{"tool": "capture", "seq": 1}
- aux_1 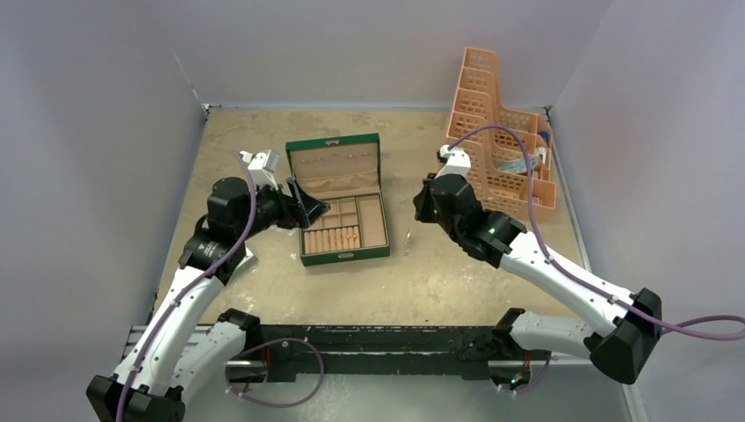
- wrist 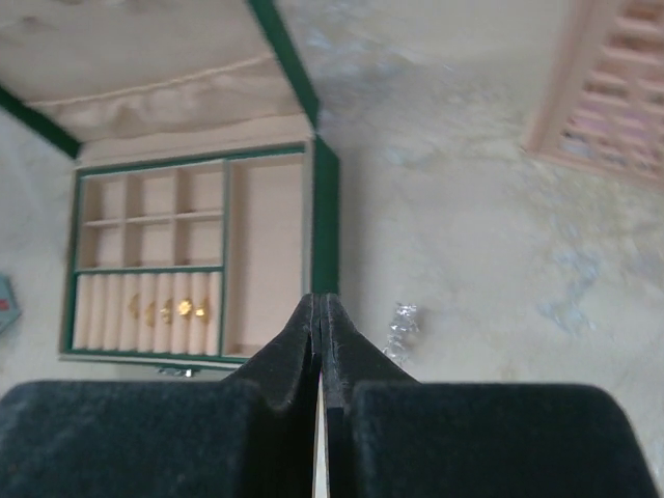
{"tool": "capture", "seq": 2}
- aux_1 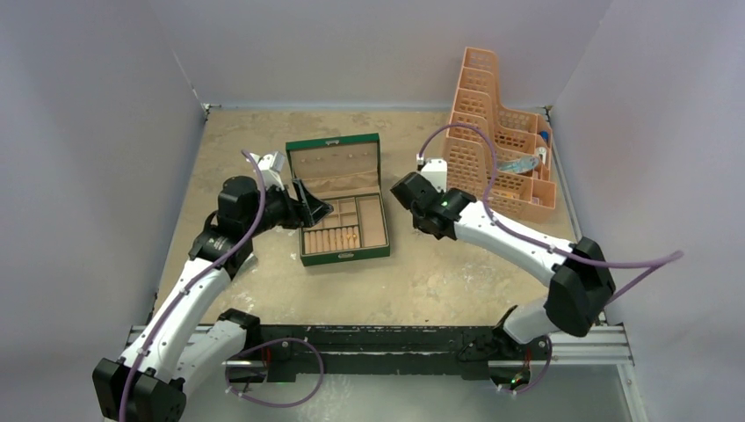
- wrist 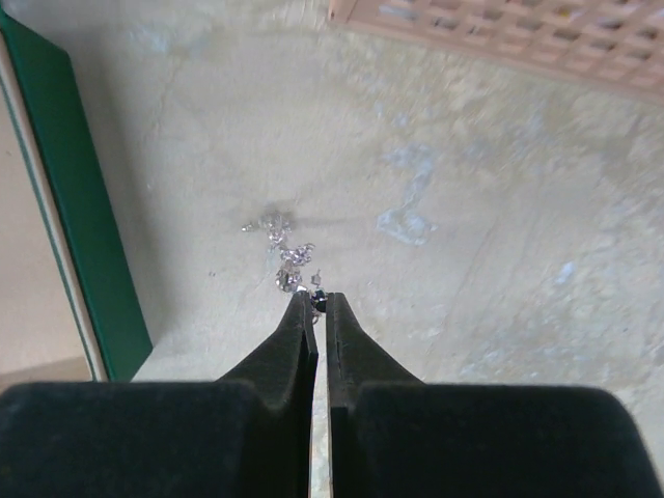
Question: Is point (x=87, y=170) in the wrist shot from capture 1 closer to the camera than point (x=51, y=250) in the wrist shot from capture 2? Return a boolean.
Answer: False

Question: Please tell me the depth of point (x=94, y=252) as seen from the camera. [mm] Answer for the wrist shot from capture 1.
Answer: ~393 mm.

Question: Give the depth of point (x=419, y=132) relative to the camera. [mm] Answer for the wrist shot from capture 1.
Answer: ~364 mm.

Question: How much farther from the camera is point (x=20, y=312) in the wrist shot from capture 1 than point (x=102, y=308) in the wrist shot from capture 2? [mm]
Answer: 255 mm.

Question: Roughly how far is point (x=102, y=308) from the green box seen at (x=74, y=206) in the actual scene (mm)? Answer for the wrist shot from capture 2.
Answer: ~49 mm.

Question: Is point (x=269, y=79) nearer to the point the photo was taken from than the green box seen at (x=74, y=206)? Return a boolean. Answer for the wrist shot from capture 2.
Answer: False

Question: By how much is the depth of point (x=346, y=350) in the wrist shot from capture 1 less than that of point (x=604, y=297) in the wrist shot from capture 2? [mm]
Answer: 204 mm.

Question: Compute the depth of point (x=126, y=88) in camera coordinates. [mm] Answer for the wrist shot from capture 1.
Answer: ~325 mm.

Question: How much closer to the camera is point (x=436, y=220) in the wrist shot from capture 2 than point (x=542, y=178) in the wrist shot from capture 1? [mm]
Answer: 55 mm.

